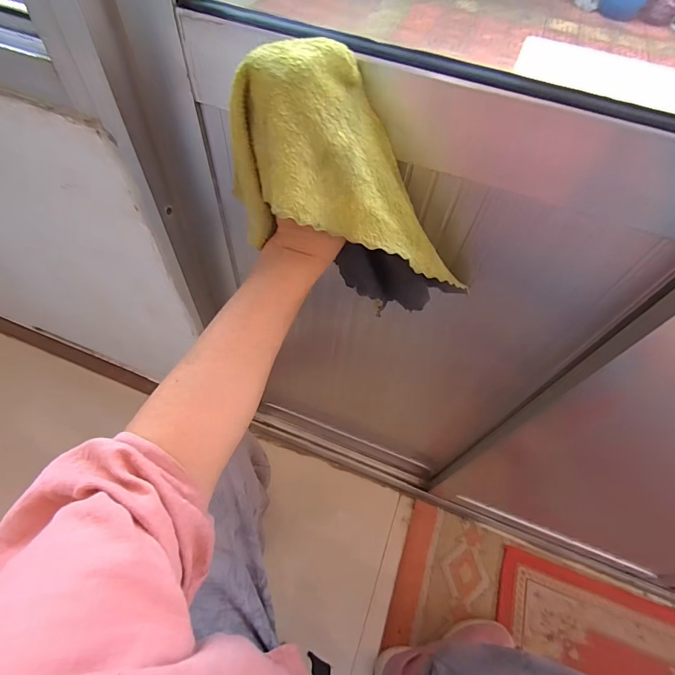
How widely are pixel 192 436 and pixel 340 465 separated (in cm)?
74.2

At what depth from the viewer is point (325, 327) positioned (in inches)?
35.04

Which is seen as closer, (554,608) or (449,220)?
(449,220)

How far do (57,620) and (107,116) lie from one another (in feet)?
1.172

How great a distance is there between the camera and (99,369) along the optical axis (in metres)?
0.987

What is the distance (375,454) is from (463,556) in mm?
289

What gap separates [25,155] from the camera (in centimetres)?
62.2

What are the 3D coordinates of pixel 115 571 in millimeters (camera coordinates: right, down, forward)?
(-111, 117, 191)

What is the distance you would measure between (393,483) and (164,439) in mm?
759

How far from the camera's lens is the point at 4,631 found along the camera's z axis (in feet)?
0.494

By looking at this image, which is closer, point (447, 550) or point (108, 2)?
point (108, 2)

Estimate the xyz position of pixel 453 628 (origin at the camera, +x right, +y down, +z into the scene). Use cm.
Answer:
(23.9, 59.8, 78.3)

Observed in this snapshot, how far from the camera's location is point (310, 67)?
0.230 m

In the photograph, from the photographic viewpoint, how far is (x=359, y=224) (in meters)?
0.266

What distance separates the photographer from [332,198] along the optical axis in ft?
0.866

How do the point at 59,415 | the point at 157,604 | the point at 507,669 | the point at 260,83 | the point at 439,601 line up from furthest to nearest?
the point at 59,415 > the point at 439,601 > the point at 507,669 > the point at 260,83 > the point at 157,604

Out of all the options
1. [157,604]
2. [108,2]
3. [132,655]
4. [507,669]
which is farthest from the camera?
[507,669]

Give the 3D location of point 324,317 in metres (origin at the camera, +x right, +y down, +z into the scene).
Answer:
(-0.031, -0.047, 0.877)

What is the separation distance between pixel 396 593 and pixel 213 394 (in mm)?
764

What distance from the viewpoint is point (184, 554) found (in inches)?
9.73

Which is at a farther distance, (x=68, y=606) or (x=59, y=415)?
(x=59, y=415)

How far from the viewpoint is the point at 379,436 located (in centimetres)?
90.3

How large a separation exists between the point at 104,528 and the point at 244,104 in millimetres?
272
